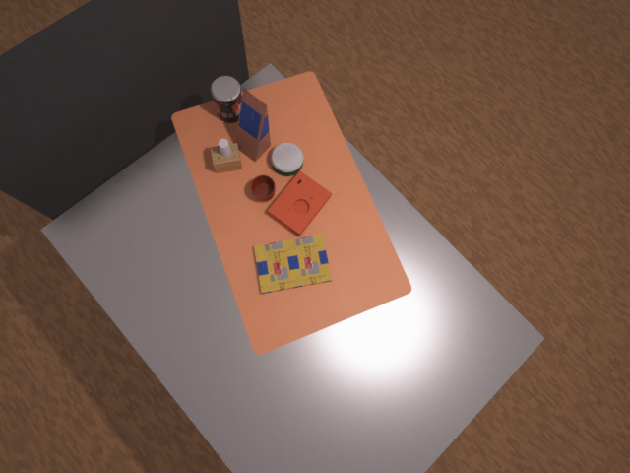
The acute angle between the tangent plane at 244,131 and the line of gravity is 19°.
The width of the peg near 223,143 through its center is 2.4 centimeters.
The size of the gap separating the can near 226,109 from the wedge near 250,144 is 4.1 centimeters.
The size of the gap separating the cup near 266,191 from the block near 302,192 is 1.2 centimeters.
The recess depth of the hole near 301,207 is 1.1 centimeters.
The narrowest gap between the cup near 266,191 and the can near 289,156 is 3.3 centimeters.
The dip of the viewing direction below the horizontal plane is 74°.
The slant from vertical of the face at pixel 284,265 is 90°.
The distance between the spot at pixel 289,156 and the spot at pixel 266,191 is 10.9 centimeters.
